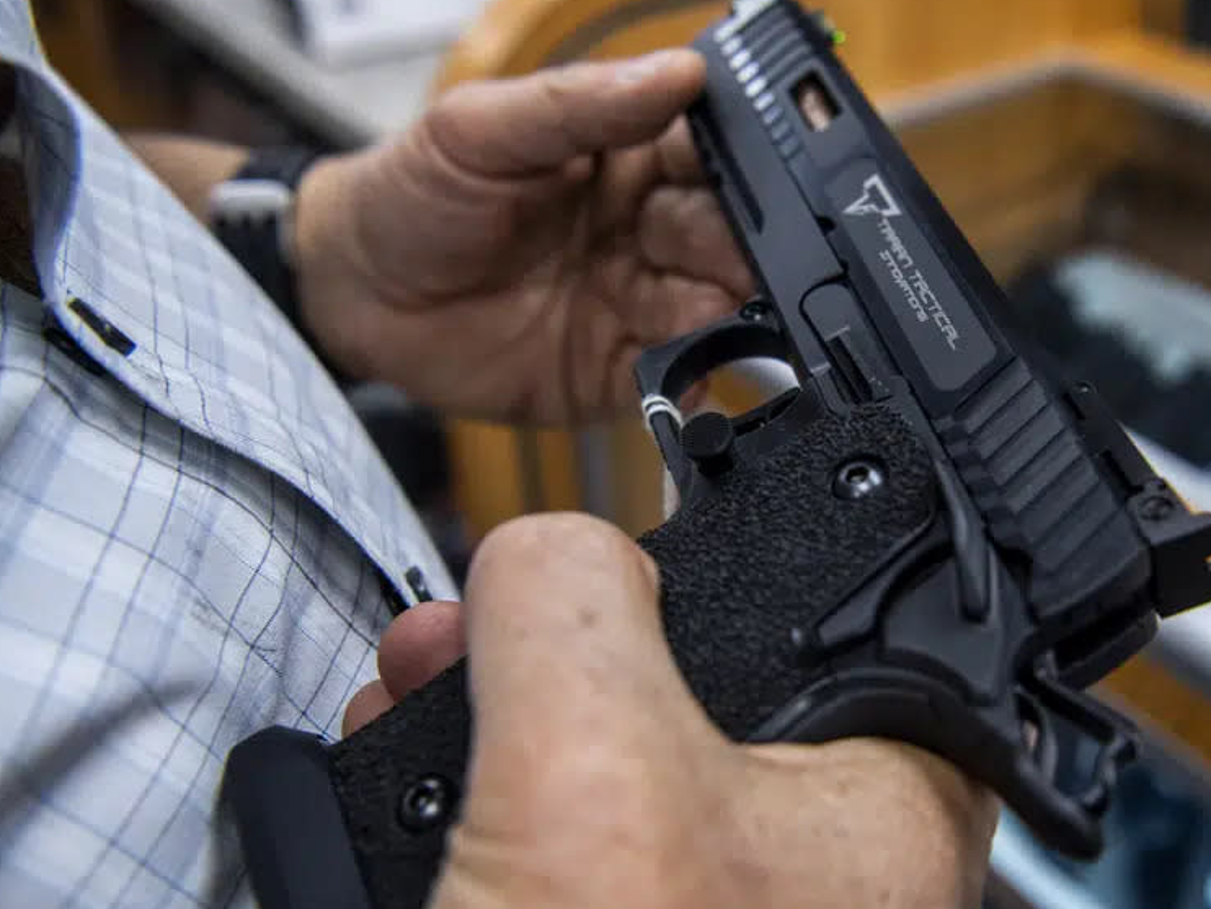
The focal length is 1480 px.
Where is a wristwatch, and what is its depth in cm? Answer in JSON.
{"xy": [268, 229], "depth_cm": 38.0}
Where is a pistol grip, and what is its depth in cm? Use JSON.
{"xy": [704, 614], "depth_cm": 24.0}
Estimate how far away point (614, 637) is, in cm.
22.3
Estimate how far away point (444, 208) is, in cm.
36.4
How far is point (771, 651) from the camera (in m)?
0.237
